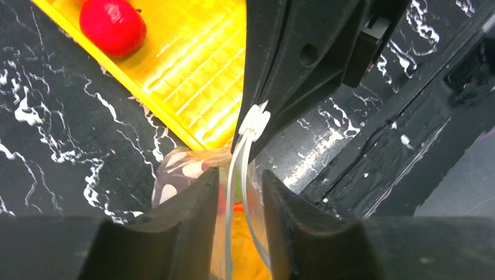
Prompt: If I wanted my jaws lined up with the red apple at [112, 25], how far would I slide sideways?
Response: left by 6.4 in

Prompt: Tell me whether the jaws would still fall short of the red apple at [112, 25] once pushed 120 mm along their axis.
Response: yes

